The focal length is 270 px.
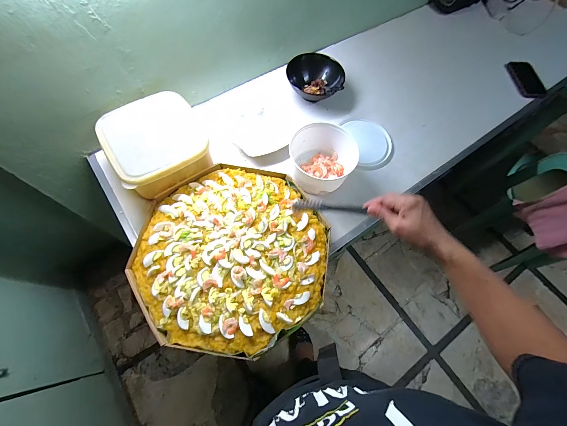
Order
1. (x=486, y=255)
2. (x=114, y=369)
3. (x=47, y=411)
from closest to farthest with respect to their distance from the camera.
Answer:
(x=47, y=411) < (x=114, y=369) < (x=486, y=255)

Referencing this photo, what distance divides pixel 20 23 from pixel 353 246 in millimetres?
1310

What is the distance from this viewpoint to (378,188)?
0.710 m

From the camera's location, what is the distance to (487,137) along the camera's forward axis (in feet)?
2.569

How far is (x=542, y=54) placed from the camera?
1.058 meters

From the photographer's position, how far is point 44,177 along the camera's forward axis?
2.129 feet

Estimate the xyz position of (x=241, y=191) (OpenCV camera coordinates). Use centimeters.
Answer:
(-9.9, -5.1, 62.4)

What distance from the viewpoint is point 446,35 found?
104.1 cm

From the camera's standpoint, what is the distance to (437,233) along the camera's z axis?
0.375 m

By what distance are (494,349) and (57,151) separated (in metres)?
0.912

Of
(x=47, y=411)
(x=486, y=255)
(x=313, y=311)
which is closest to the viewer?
(x=313, y=311)

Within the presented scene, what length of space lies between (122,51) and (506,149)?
155.5 cm

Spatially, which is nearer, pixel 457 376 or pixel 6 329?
pixel 6 329

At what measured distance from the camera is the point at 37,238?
991mm

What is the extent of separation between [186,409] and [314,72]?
4.339ft

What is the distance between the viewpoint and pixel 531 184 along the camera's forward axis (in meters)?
0.967

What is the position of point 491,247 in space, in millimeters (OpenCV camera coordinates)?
(1130, 189, 1439)

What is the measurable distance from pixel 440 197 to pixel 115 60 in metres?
1.614

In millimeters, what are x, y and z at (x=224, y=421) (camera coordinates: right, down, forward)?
(-228, 810, 1033)

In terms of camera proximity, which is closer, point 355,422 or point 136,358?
point 355,422

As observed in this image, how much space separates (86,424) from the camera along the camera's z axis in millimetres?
800

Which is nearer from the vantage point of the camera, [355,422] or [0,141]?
[355,422]

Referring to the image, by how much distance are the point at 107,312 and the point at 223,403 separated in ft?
2.148
